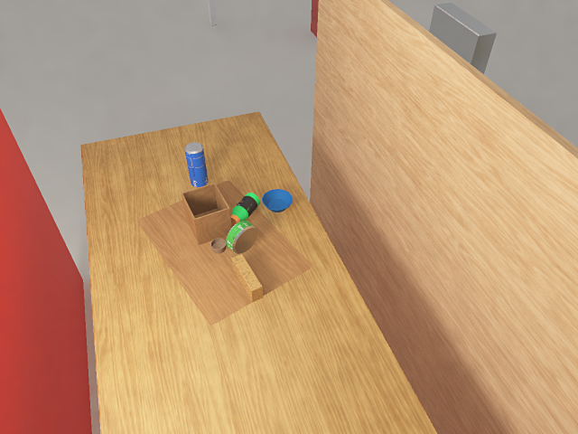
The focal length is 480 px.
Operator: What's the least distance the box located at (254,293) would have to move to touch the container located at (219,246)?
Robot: 64 mm
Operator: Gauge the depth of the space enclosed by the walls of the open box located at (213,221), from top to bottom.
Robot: 92 mm
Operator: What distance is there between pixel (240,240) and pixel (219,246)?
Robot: 84 mm
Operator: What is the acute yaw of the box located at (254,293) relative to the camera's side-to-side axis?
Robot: 61 degrees
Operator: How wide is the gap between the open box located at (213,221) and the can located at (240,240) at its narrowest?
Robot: 42 mm
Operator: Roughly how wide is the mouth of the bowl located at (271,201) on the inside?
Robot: 84 mm
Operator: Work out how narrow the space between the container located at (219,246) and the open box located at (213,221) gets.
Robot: 14 mm
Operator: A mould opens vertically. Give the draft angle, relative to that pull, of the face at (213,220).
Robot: 0 degrees
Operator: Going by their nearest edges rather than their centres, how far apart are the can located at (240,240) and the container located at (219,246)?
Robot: 11 mm
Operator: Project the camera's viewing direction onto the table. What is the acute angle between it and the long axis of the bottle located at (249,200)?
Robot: 29 degrees
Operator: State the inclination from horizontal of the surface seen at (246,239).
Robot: 90 degrees
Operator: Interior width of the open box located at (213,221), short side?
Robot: 89 mm
